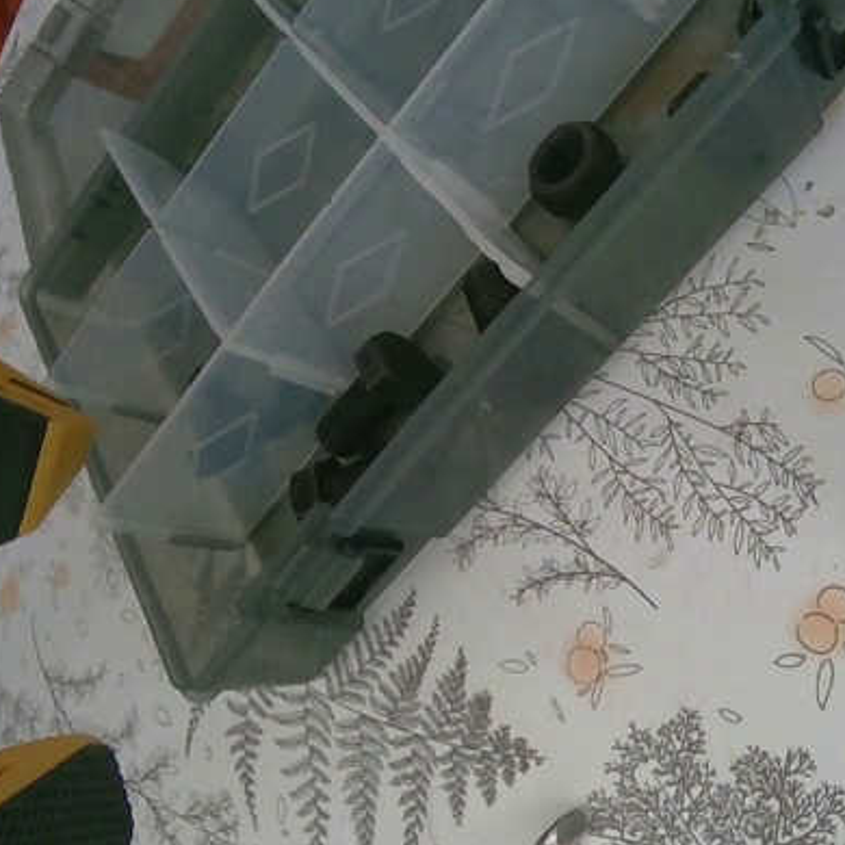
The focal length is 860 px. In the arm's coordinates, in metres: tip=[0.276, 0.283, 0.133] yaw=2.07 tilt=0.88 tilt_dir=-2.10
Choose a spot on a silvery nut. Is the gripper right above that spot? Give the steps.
Silvery nut: at (568, 830)
Going straight down, the gripper lands at: (829, 734)
Gap right in the image ≈ -0.067 m
Gap up in the image ≈ -0.024 m
Image right, in the arm's axes = (cos(yaw), sin(yaw)) = (cos(2.07), sin(2.07)) = (-0.479, 0.878)
Image up, in the arm's axes = (-sin(yaw), cos(yaw)) = (-0.878, -0.479)
Move = gap right × image right + gap up × image up = -0.067 × (-0.479, 0.878) + (-0.024) × (-0.878, -0.479) = (0.053, -0.047) m
New position = tip + move = (0.276, 0.283) + (0.053, -0.047) = (0.329, 0.236) m
Length of the move = √(0.053² + (-0.047)²) = 0.071 m
Lined up (within 0.02 m)? 0.071 ≥ 0.02, so no
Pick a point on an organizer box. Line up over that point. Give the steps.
Organizer box: at (562, 360)
Going straight down, the gripper lands at: (829, 734)
Gap right in the image ≈ -0.053 m
Gap up in the image ≈ 0.093 m
Image right, in the arm's axes = (cos(yaw), sin(yaw)) = (cos(2.07), sin(2.07)) = (-0.479, 0.878)
Image up, in the arm's axes = (-sin(yaw), cos(yaw)) = (-0.878, -0.479)
Move = gap right × image right + gap up × image up = -0.053 × (-0.479, 0.878) + 0.093 × (-0.878, -0.479) = (-0.056, -0.091) m
New position = tip + move = (0.276, 0.283) + (-0.056, -0.091) = (0.220, 0.192) m
Length of the move = √((-0.056)² + (-0.091)²) = 0.107 m
Lined up already (within 0.02 m)? 0.107 ≥ 0.02, so no
